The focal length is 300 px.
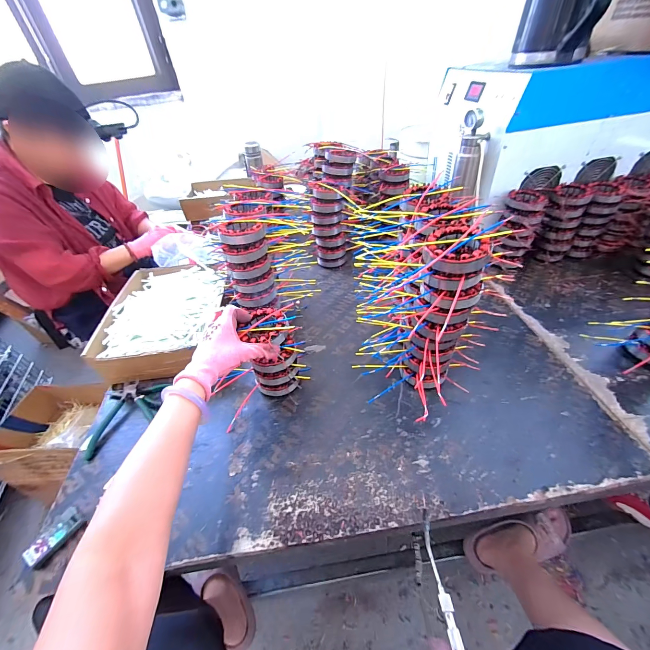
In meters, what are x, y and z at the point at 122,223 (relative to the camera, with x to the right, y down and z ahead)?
(-0.707, -0.352, 1.056)

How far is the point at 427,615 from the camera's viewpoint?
2.414 ft

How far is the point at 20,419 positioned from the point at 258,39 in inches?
74.51

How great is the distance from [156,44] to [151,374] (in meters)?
1.736

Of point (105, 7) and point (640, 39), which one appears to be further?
point (105, 7)

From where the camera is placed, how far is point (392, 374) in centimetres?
60.3

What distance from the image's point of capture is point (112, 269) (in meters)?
0.858

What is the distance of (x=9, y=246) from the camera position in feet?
2.541

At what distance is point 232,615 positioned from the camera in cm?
61.6

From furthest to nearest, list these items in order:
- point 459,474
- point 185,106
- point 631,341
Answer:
1. point 185,106
2. point 631,341
3. point 459,474

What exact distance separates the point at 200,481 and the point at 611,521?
36.13 inches

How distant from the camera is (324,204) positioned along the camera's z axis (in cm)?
82.7

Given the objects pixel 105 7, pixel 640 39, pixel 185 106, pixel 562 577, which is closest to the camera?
pixel 640 39

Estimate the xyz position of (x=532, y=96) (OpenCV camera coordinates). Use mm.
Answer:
(444, -489, 649)

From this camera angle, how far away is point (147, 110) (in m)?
1.564

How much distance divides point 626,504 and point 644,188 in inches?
30.07

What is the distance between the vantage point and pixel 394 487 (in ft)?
1.479

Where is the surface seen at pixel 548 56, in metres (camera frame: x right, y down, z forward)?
(0.483, -0.579, 0.654)

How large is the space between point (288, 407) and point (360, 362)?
6.90 inches

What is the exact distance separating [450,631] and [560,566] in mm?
758

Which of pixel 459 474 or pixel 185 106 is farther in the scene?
pixel 185 106

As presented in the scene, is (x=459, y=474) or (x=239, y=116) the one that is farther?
(x=239, y=116)

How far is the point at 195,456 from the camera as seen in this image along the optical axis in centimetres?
51.0
